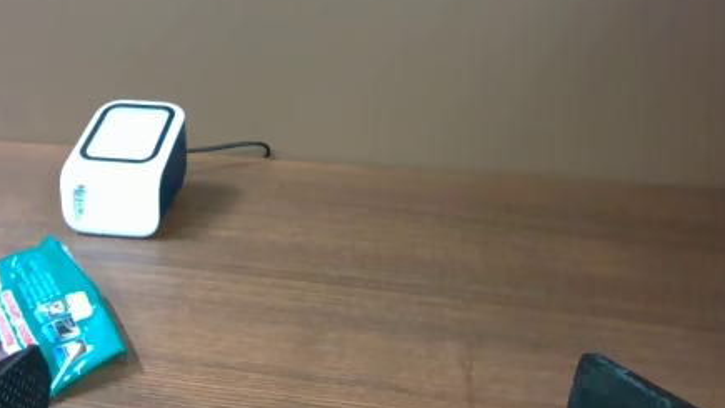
Measure the gap from the fingertips to the pale green packet. Answer in centimetres.
Answer:
32.7 centimeters
